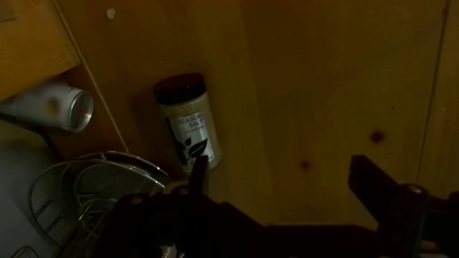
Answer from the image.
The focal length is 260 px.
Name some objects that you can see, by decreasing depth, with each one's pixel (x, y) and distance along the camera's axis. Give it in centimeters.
- metal wire rack: [73, 217], 33.4 cm
- white can: [52, 104], 22.9 cm
- season salt bottle: [183, 100], 21.8 cm

